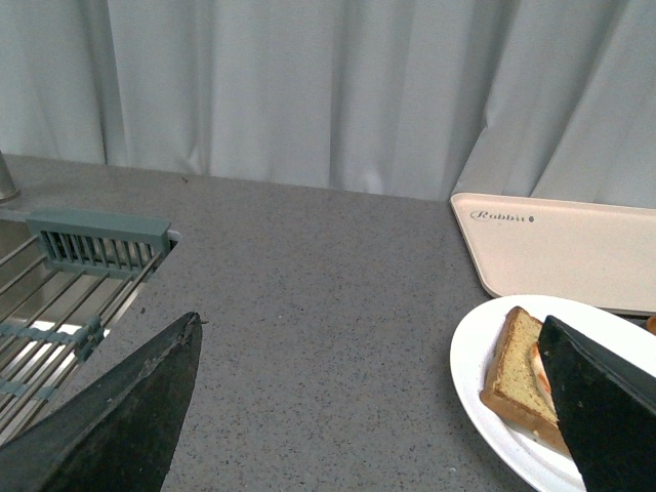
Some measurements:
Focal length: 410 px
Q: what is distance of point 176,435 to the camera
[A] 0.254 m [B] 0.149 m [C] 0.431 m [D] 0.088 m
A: [D] 0.088 m
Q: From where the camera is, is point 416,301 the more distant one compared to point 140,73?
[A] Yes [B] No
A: [B] No
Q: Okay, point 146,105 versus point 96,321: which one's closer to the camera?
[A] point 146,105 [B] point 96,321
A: [B] point 96,321
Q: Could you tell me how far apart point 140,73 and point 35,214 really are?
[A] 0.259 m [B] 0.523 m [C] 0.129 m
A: [A] 0.259 m
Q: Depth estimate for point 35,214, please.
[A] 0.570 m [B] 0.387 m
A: [A] 0.570 m
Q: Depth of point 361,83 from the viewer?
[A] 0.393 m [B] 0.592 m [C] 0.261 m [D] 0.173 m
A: [B] 0.592 m
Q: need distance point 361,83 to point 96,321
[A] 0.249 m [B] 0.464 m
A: [B] 0.464 m
